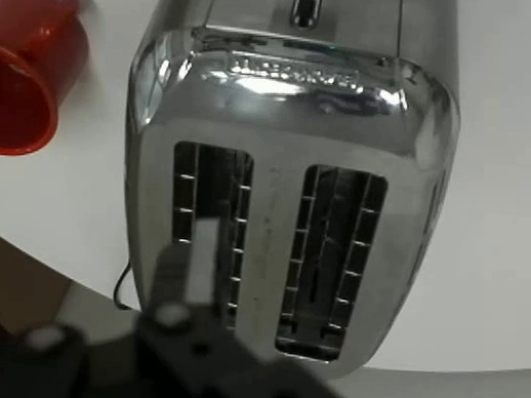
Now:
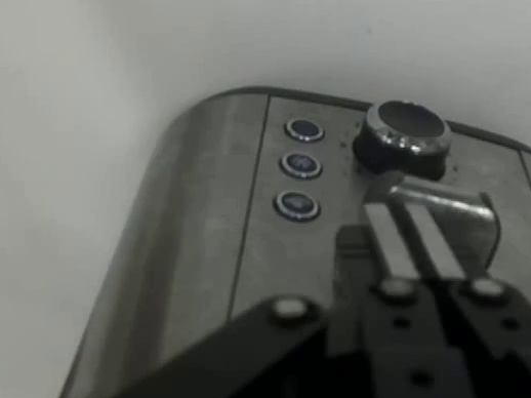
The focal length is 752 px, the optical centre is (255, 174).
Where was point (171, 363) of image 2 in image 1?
on the gripper
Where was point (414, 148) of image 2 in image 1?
out of view
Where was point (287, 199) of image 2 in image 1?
out of view
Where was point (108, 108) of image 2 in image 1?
out of view
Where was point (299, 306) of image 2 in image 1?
on the gripper
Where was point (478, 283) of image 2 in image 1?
on the gripper
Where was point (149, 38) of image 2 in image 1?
out of view
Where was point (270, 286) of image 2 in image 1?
out of view
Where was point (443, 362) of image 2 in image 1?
on the gripper
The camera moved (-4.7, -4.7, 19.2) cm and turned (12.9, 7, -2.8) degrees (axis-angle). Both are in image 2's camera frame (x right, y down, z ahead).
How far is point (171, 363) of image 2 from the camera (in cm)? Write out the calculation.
Match in image 1: it moves with the camera, so can't triangulate
Estimated depth ≈ 10.8 cm
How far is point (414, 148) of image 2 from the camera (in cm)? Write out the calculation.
Match in image 1: out of view, so can't triangulate
Estimated depth ≈ 20.1 cm
